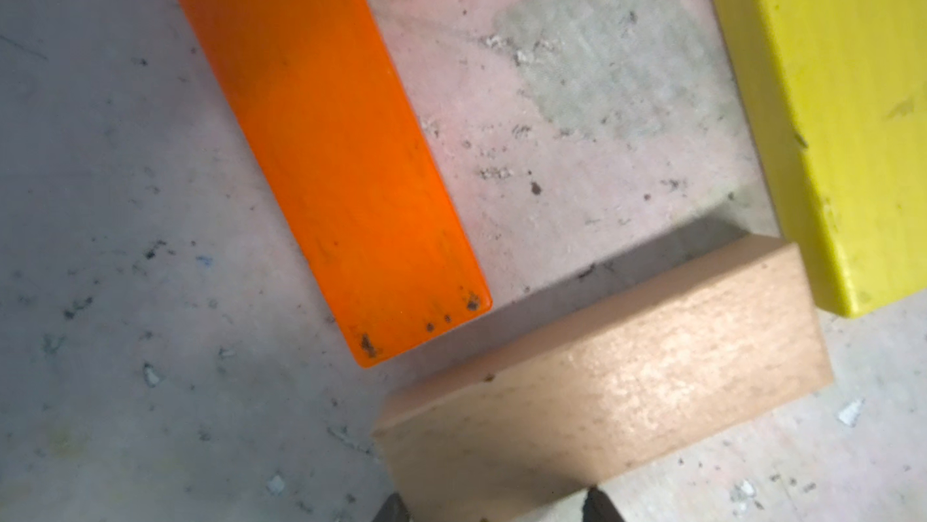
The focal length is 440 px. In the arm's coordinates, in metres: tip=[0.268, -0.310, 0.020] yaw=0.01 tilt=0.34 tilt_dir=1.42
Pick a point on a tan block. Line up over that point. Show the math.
Tan block: pixel (602, 394)
Spot straight below the gripper: (495, 499)
Error right in the image ≈ 0.020 m
Error up in the image ≈ 0.025 m
Image right, in the arm's axes = (cos(yaw), sin(yaw)) = (cos(0.01), sin(0.01)) = (1.000, 0.010)
Image up, in the arm's axes = (-sin(yaw), cos(yaw)) = (-0.010, 1.000)
Move = error right * image right + error up * image up = 0.020 * (1.000, 0.010) + 0.025 * (-0.010, 1.000) = (0.020, 0.025) m
Goal = tip + move = (0.268, -0.310) + (0.020, 0.025) = (0.288, -0.285) m
Distance to move = sqrt(0.020^2 + 0.025^2) = 0.032 m
Lined up before moving (within 0.02 m)? 0.032 >= 0.02, so no
